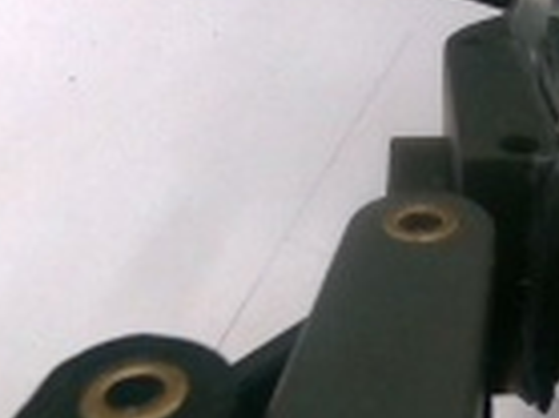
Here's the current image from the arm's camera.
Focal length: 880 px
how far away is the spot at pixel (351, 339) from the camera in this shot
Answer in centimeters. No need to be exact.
About 7 cm.
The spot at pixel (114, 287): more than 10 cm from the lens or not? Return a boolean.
True
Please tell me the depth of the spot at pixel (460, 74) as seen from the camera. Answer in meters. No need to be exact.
About 0.11 m.
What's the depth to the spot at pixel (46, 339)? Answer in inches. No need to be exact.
About 13 in.
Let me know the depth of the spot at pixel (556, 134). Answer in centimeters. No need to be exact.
About 9 cm.
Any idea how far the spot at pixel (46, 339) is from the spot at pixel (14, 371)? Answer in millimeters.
About 15 mm.
